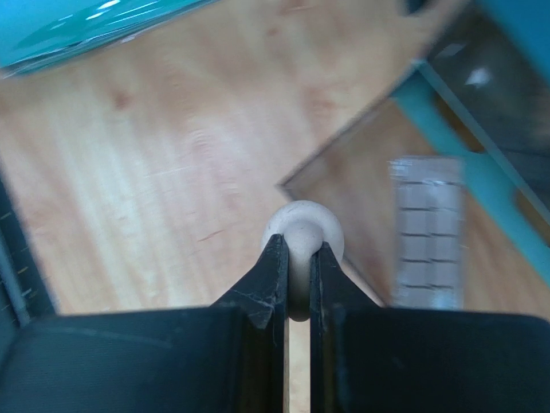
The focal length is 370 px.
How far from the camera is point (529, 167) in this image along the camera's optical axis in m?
0.204

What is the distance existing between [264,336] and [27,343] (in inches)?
1.60

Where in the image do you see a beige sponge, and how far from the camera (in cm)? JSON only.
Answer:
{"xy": [303, 225], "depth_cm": 14.5}

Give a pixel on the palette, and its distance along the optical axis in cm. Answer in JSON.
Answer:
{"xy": [425, 232], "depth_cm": 28.9}

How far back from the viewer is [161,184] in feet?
1.059

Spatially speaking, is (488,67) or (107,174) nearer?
(488,67)

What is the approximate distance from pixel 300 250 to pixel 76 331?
0.102 meters

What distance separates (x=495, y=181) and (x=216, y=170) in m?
0.237

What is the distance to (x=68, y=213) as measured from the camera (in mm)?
328

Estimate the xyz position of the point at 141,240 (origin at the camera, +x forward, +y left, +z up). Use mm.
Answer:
(325, 113, -29)

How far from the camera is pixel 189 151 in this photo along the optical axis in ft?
1.052

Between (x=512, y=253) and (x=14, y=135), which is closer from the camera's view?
(x=512, y=253)

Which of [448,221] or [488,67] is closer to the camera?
[488,67]

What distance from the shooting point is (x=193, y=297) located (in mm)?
323

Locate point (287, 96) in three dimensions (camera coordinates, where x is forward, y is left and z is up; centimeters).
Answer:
(31.4, -1.2, 9.3)

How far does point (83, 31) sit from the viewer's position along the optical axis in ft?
1.021

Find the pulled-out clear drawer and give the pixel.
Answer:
(348, 198)

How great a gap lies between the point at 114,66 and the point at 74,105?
0.156ft

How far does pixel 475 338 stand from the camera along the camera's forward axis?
0.031 meters

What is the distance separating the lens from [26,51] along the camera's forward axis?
1.012 feet
